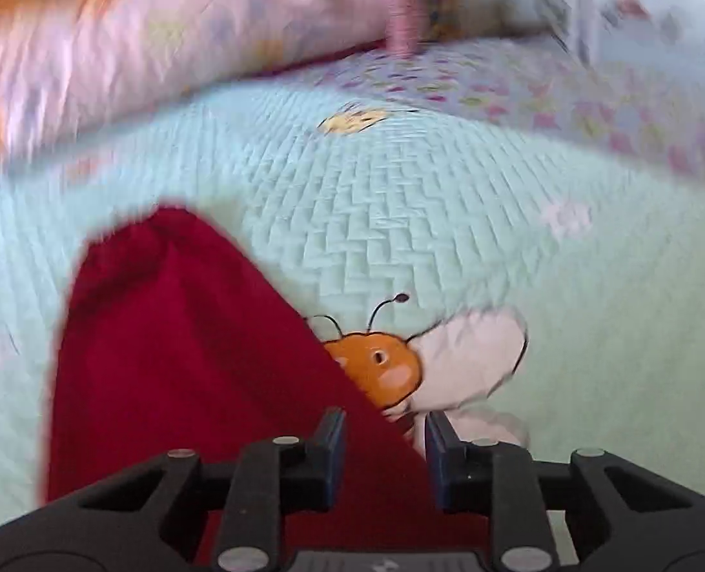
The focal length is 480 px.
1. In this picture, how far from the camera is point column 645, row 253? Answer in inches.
10.8 in
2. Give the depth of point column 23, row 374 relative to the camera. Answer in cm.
24.7 cm
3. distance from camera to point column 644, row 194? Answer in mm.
341 mm
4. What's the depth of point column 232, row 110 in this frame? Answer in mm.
674 mm
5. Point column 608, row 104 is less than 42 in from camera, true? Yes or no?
yes
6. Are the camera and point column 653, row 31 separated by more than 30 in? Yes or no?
yes
